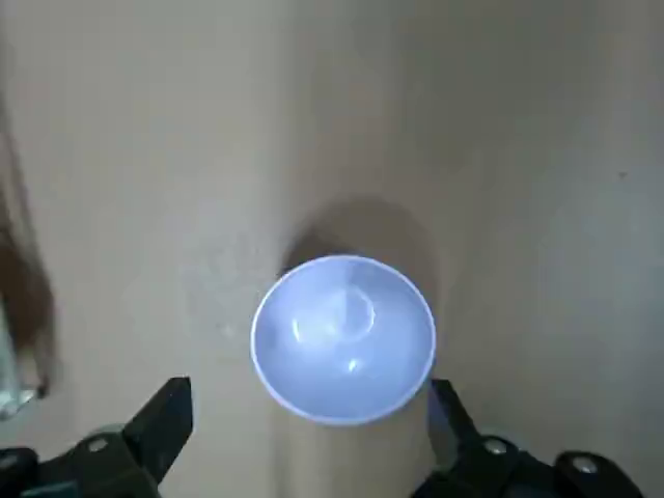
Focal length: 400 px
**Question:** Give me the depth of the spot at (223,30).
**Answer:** It's roughly 0.291 m from the lens.

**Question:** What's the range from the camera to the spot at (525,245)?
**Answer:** Approximately 0.333 m.

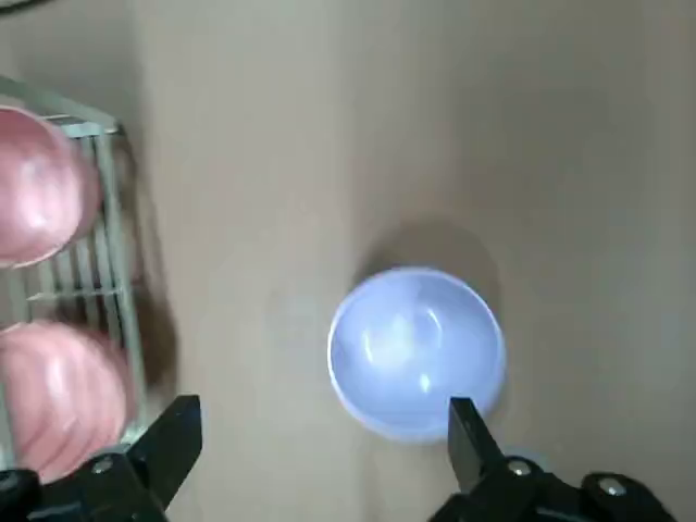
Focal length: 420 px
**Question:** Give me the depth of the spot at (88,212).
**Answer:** It's roughly 0.333 m from the lens.

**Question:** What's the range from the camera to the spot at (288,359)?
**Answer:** Approximately 0.389 m.

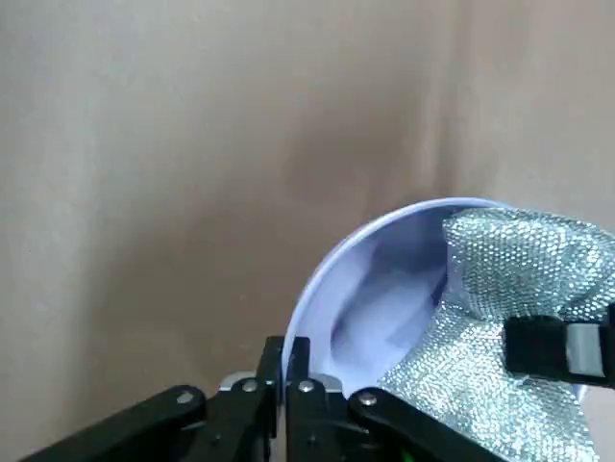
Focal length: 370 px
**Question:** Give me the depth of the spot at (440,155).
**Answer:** It's roughly 0.195 m from the lens.

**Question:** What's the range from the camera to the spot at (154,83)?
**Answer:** Approximately 0.169 m.

